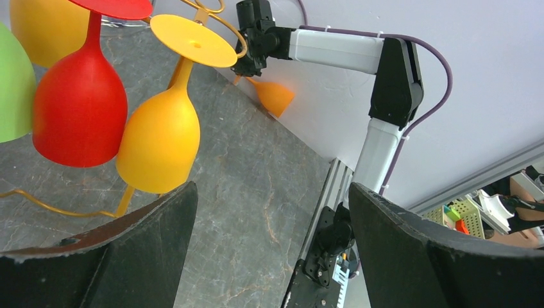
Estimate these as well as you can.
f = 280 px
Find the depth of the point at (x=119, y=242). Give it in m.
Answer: 0.075
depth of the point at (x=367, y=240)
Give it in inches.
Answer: 4.7
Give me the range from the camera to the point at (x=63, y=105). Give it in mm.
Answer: 238
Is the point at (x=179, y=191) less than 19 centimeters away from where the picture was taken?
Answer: yes
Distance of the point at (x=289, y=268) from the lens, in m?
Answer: 0.566
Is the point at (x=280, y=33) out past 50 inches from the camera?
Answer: no
